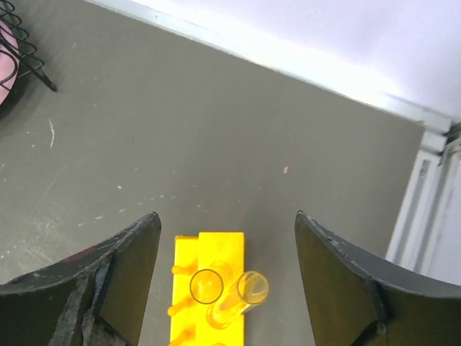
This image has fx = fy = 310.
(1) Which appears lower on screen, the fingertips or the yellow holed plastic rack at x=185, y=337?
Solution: the yellow holed plastic rack at x=185, y=337
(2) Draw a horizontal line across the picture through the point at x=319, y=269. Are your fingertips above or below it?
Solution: above
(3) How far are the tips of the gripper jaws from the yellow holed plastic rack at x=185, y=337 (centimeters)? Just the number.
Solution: 21.5
